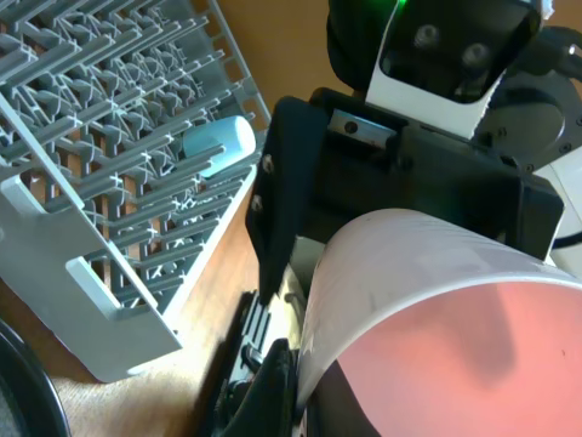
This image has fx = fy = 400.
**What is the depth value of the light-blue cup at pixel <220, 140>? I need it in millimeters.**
It's about 554 millimeters away.

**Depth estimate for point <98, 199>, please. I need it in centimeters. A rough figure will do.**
It's 43 centimeters away.

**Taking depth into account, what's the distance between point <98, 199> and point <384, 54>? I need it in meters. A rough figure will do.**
It's about 0.37 meters.

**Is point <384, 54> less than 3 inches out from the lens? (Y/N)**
N

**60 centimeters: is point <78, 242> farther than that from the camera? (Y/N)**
N

